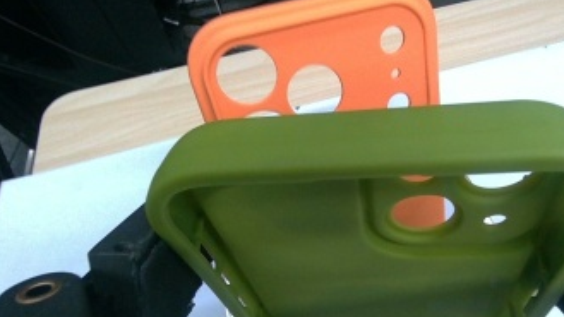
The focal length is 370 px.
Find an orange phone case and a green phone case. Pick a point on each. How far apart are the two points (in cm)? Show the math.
Orange phone case: at (330, 50), depth ≈ 10.6 cm
Green phone case: at (381, 249), depth ≈ 7.9 cm
Difference in the image plane ≈ 5.2 cm
Depth difference = 10.6 - 7.9 = 2.7 cm
Total distance = √(difference in the image plane² + depth difference²) = √(5.2² + 2.7²) = 5.9 cm
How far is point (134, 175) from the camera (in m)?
0.243
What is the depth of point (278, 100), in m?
0.110
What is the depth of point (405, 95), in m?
0.118
